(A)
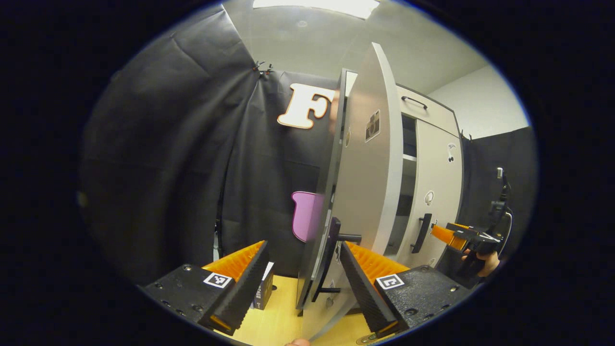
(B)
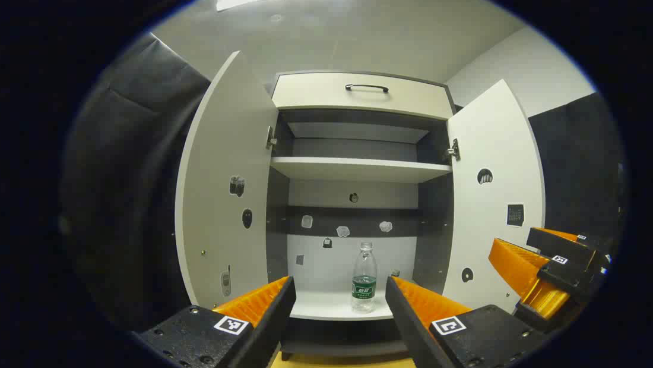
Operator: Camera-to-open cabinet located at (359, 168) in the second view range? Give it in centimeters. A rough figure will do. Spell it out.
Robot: Forty-eight centimetres.
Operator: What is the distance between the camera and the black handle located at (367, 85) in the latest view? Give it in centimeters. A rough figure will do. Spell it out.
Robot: Forty-three centimetres.
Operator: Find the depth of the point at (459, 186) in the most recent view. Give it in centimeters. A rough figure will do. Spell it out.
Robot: Thirty-seven centimetres.
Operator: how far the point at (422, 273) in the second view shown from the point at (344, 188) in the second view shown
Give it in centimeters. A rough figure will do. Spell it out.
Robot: Forty-three centimetres.
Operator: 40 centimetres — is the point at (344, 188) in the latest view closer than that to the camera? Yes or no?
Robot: No.
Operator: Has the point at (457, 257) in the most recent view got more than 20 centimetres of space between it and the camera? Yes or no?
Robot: Yes.
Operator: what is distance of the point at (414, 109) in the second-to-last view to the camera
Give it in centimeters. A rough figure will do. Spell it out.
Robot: Thirty-eight centimetres.
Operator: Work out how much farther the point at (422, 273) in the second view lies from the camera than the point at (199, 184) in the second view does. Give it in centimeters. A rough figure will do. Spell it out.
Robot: Thirty centimetres.
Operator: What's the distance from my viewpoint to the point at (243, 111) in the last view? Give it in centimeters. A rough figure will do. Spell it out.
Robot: Twenty-eight centimetres.
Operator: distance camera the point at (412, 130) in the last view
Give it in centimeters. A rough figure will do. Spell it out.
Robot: Fifty-six centimetres.
